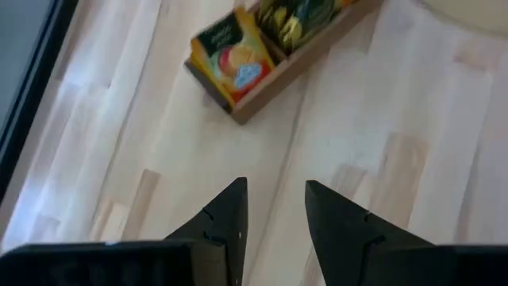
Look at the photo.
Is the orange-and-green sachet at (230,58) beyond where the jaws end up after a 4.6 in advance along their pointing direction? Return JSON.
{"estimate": true}
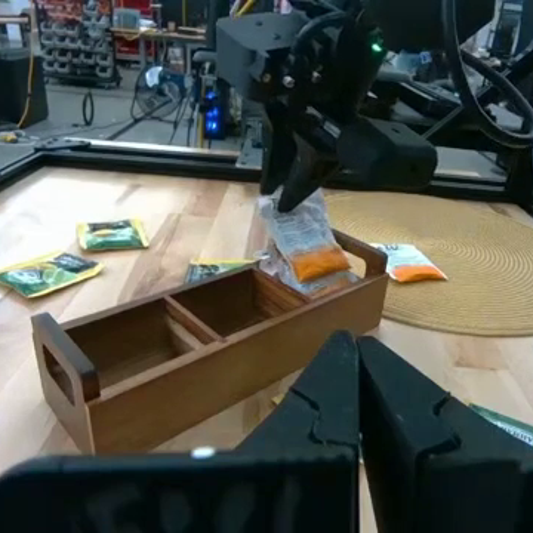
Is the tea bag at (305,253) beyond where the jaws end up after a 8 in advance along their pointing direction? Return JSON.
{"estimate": true}
